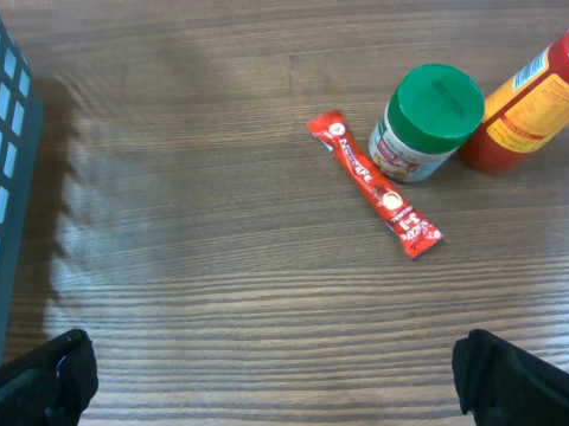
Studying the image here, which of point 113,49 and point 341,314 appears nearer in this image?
point 341,314

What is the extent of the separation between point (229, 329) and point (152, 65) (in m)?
0.269

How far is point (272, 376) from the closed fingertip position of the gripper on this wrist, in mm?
223

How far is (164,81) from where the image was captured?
37.9 cm

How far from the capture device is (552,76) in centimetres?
26.2

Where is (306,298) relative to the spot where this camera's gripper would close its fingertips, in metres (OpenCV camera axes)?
(0.020, 0.037, 0.222)

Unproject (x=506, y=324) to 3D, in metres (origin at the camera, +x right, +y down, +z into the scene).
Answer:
(0.183, 0.093, 0.317)

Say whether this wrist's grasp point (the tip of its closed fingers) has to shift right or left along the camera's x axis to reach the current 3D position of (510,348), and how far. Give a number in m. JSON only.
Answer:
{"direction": "right", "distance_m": 0.049}

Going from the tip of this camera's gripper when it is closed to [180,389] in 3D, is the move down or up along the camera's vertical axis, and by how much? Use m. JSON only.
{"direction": "down", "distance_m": 0.101}

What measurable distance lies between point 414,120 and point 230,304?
20.1 cm

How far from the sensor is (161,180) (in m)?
0.345

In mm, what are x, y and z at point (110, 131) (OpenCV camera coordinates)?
(-163, -76, 358)

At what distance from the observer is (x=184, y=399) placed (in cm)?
29.0

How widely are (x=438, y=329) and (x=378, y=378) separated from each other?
6.3cm

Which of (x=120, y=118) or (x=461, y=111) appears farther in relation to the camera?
(x=120, y=118)

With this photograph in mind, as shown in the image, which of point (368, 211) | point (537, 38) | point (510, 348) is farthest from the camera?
point (537, 38)

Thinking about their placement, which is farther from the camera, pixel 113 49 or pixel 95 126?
pixel 113 49

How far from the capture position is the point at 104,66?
38.2 cm

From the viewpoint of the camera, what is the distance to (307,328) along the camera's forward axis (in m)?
0.309

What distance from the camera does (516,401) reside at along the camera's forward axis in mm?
76

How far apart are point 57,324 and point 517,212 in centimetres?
40.5

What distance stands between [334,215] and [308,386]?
141 millimetres

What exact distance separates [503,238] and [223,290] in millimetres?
248

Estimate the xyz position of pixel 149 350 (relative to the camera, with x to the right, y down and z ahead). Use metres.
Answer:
(-0.106, 0.108, 0.299)

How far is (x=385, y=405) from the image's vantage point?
0.294 metres

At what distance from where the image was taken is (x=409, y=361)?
0.305 metres

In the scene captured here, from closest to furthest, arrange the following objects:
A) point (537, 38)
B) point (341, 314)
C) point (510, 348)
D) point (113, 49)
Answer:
point (510, 348)
point (341, 314)
point (113, 49)
point (537, 38)
